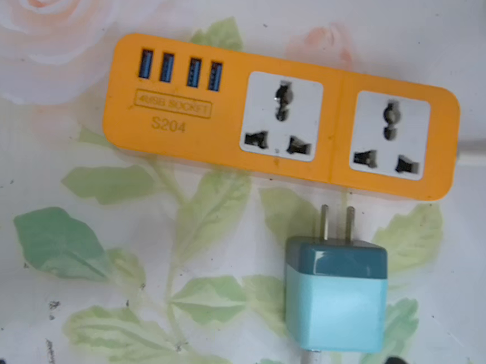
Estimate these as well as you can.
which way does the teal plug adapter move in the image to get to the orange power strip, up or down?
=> up
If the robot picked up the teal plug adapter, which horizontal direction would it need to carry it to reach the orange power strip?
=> left
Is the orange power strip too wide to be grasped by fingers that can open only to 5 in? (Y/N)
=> N
